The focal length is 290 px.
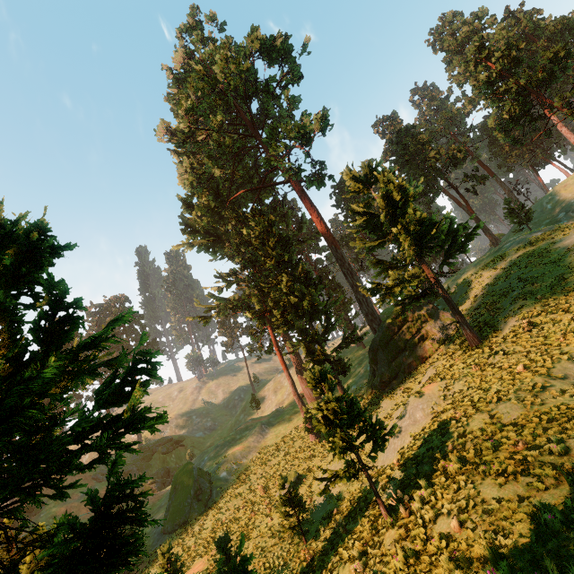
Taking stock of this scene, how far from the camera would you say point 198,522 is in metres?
26.3

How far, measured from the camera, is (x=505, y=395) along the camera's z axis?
11.9 m

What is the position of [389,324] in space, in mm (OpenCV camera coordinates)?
(9901, 3589, 27672)

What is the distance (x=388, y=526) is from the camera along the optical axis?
10.4 meters

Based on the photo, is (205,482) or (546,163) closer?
(205,482)

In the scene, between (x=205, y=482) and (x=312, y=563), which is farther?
(x=205, y=482)

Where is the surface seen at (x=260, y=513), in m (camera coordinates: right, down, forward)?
(-1.96, 16.78, 21.27)

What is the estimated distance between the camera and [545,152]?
5906cm

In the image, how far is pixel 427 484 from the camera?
401 inches

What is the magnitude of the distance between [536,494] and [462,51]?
8086 centimetres

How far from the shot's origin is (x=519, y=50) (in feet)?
100.0

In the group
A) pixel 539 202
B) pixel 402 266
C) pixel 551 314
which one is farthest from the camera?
pixel 539 202

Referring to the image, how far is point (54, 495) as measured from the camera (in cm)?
452

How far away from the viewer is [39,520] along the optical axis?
39156 mm

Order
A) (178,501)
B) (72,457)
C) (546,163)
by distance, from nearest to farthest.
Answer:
(72,457), (178,501), (546,163)

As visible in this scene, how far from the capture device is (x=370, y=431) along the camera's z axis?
467 inches

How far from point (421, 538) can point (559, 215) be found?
4726 centimetres

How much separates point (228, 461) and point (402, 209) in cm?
3213

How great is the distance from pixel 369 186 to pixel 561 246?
1632 cm

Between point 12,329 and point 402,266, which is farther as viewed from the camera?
point 402,266

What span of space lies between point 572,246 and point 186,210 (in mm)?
46325

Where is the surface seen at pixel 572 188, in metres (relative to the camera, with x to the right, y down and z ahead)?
(39.84, -13.70, 40.03)

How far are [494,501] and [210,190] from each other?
4292 cm
